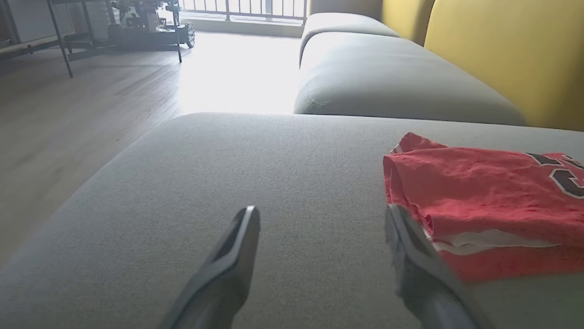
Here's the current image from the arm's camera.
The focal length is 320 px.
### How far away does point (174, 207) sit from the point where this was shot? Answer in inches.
It's 13.1 in away.

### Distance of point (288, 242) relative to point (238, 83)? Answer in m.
I'd say 1.916 m.

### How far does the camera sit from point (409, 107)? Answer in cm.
Around 74.1 cm.

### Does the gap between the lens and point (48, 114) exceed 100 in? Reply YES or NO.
NO

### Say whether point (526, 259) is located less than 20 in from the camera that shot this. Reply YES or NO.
YES

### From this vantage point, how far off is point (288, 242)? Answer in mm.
Depth: 287 mm.

